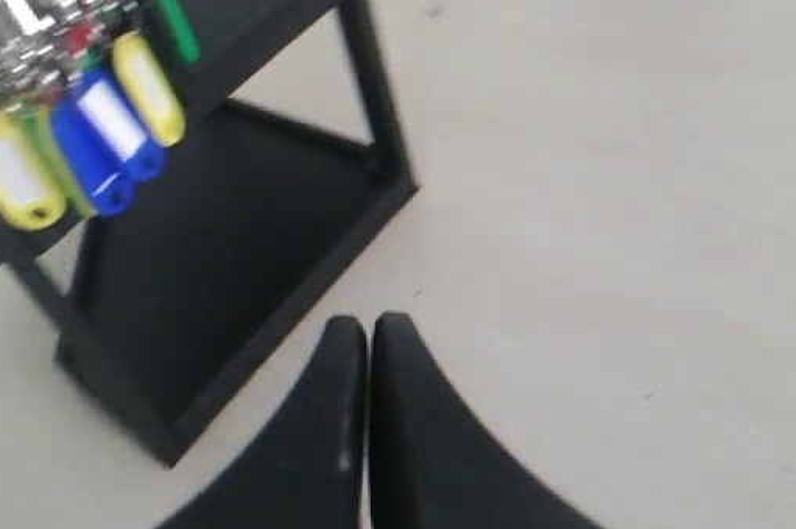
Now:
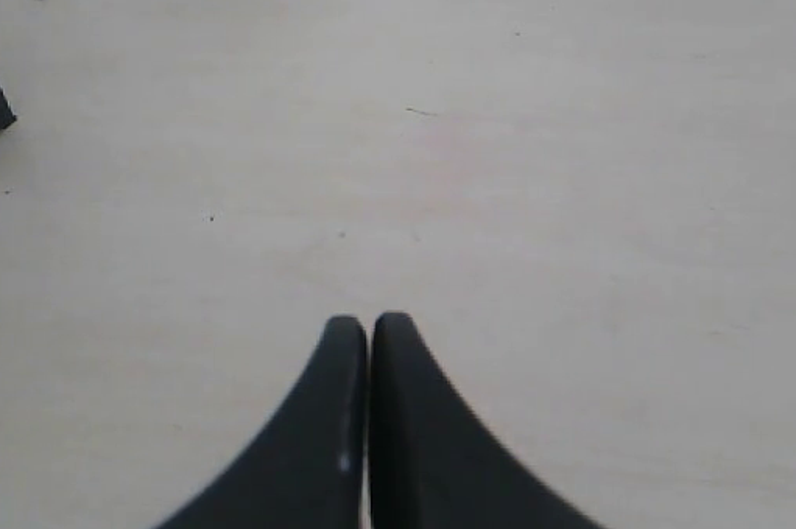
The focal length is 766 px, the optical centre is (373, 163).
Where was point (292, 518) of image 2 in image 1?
on the gripper
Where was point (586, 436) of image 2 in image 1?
out of view
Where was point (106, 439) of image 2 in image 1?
out of view
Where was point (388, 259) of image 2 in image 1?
out of view
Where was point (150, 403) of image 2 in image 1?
out of view
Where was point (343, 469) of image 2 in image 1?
on the gripper
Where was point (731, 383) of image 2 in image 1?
out of view
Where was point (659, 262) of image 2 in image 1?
out of view
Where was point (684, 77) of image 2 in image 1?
out of view
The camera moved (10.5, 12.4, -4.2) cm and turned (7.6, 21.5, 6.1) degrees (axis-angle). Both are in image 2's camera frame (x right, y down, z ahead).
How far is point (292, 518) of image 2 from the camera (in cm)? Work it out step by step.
Same point in image 1: it moves with the camera, so can't triangulate
Estimated depth ≈ 6.7 cm
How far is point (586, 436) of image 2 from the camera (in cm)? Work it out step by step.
Same point in image 1: out of view, so can't triangulate
Estimated depth ≈ 29.3 cm
